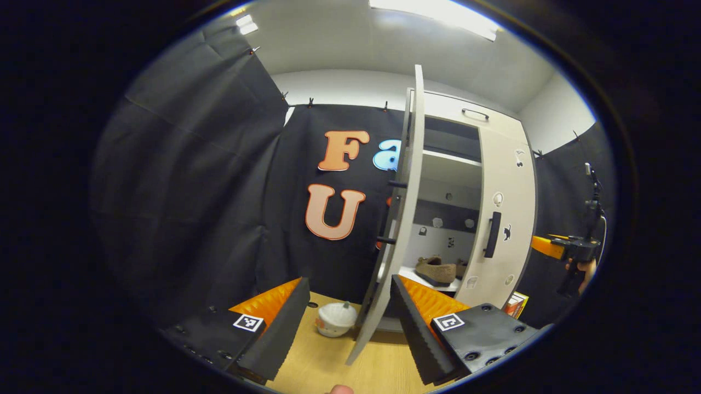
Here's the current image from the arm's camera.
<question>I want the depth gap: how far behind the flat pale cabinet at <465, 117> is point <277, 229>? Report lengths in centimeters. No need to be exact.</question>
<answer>51</answer>
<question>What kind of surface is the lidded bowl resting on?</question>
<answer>A light wood-look surface</answer>
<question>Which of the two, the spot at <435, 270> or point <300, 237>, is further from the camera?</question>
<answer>point <300, 237></answer>
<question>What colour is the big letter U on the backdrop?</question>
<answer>Orange-pink</answer>
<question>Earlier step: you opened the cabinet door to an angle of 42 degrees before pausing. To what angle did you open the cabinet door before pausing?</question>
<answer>42 degrees</answer>
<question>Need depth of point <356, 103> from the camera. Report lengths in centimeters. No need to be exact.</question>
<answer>125</answer>
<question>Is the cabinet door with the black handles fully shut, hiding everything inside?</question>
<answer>No, a door is open</answer>
